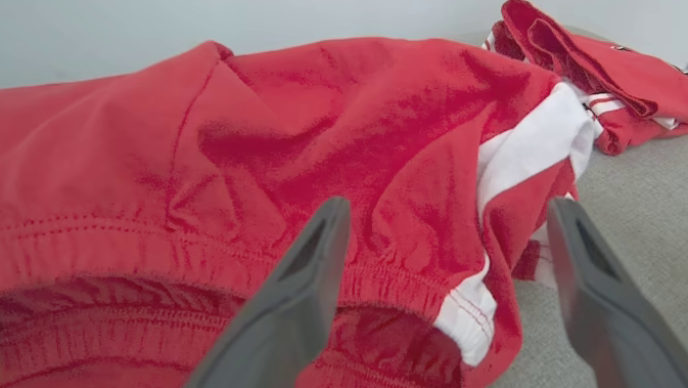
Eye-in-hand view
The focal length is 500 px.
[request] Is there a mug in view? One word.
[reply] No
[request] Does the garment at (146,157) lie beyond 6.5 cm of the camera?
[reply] yes
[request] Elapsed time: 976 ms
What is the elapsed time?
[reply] 976 ms
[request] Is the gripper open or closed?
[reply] It's open.
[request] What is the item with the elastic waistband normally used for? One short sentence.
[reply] It is worn as clothing on the lower body.
